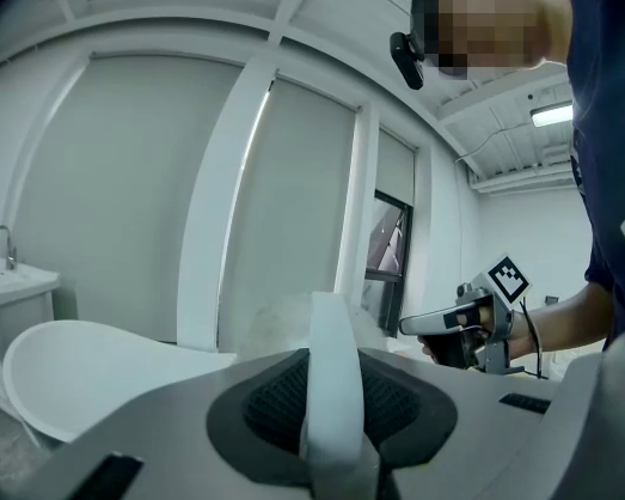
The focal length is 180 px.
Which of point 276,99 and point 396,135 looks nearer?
point 276,99

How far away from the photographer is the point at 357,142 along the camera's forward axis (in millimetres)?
1382

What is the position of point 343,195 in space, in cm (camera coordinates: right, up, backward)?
(23.9, 42.8, -137.4)

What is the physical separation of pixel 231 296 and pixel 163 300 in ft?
1.352

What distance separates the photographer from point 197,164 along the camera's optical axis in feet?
3.181

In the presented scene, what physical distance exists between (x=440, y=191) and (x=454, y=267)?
0.898m

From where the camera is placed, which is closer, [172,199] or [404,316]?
[172,199]

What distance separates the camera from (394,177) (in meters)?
1.664

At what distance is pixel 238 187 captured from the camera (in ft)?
3.537

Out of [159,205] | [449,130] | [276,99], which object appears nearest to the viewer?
[159,205]

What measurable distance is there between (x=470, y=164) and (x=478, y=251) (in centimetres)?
128.2

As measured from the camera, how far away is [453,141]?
1612 millimetres

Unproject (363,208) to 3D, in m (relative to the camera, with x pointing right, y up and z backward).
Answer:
(0.357, 0.293, -1.222)

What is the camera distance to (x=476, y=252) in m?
2.046

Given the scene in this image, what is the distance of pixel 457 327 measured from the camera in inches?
6.82

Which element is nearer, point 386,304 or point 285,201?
point 285,201

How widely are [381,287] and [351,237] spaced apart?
3.019 ft

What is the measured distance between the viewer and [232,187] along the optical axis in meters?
0.926

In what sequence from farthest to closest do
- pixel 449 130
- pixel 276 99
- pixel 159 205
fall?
pixel 449 130 > pixel 276 99 > pixel 159 205

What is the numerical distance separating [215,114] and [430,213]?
1997mm

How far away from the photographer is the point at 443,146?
180.0 cm

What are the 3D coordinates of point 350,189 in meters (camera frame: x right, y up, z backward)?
(0.293, 0.473, -1.354)

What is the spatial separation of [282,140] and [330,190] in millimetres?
505
